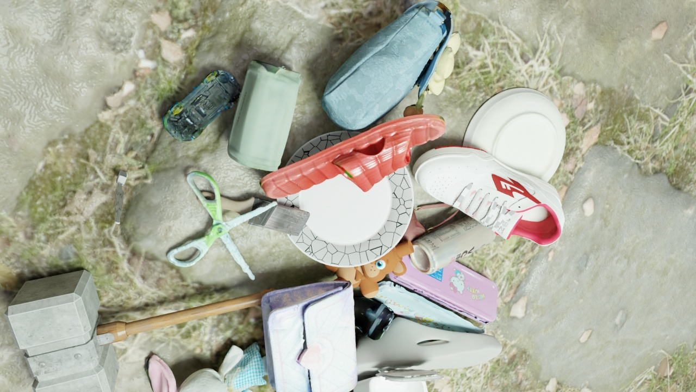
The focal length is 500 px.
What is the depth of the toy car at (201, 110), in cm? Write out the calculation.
Edge pixels: (170, 134), (234, 77)
True span parallel to the image plane ≈ 10.7 cm
Span in pixels = √((234 − 170)² + (134 − 77)²) = 86 px
Depth = focal length × true span ÷ span in pixels = 500 × 10.7 ÷ 86 = 62.2 cm
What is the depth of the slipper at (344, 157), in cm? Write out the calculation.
Edge pixels: (269, 196), (443, 119)
True span parallel to the image plane ≈ 24.3 cm
Span in pixels = √((443 − 269)² + (196 − 119)²) = 190 px
Depth = focal length × true span ÷ span in pixels = 500 × 24.3 ÷ 190 = 63.9 cm
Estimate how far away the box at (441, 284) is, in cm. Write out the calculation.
Edge pixels: (381, 258), (496, 313)
True span parallel to the image plane ≈ 20.6 cm
Span in pixels = √((496 − 381)² + (313 − 258)²) = 127 px
Depth = focal length × true span ÷ span in pixels = 500 × 20.6 ÷ 127 = 81.1 cm
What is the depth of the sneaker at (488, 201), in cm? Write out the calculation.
Edge pixels: (417, 158), (562, 229)
True span parallel to the image plane ≈ 23.3 cm
Span in pixels = √((562 − 417)² + (229 − 158)²) = 161 px
Depth = focal length × true span ÷ span in pixels = 500 × 23.3 ÷ 161 = 72.4 cm
